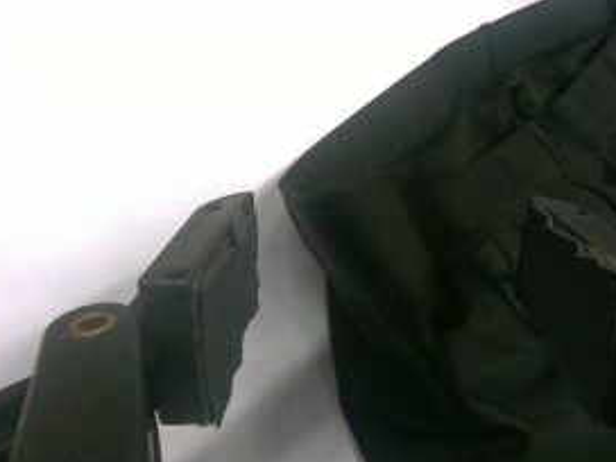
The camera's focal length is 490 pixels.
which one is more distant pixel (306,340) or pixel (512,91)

pixel (512,91)

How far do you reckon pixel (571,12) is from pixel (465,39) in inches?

2.8 inches

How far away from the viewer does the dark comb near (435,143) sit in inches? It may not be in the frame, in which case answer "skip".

skip

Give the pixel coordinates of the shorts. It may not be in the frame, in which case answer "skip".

(454,241)

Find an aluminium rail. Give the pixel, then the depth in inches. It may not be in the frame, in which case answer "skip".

skip

